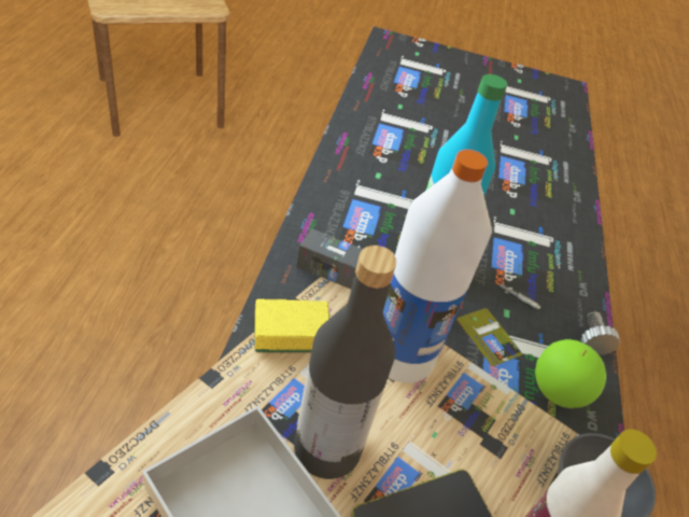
How much farther from the camera is the sponge at 287,324 than the bottle at 436,266?
Options: 214 mm | 91 mm | 326 mm | 140 mm
140 mm

What is the true 3D distance from the bolt at 600,335 to the bottle at 436,266?
Options: 69 mm | 150 mm | 328 mm | 715 mm
328 mm

The card at 489,337 vs pixel 268,428, which is nearer the lens?
Options: the card at 489,337 | pixel 268,428
pixel 268,428

The bolt at 600,335 nearer to the lens than pixel 657,291?
Options: No | Yes
Yes

Report the depth value at pixel 373,392.
Options: 275 mm | 573 mm | 132 mm | 1196 mm
573 mm

